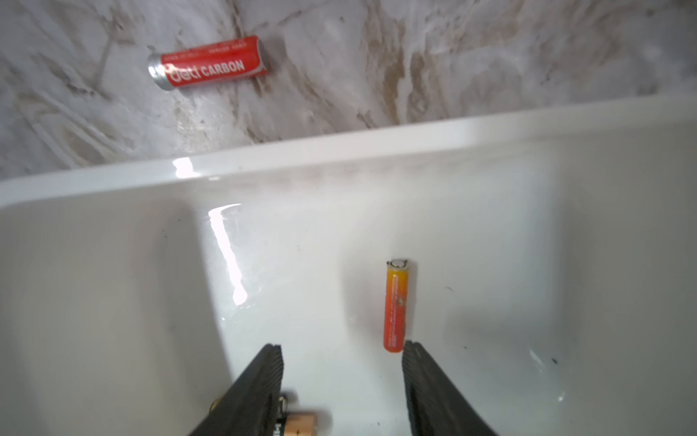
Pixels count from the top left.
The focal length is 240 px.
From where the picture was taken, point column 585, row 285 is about 0.120 metres away.
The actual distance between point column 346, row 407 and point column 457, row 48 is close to 0.180 metres.
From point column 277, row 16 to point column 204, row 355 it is 0.167 metres.
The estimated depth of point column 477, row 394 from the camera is 0.135 metres.
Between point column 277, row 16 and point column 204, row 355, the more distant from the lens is point column 204, row 355.
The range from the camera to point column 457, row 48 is 0.106 metres.
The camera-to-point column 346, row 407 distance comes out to 0.140 metres.
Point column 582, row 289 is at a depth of 0.121 metres.
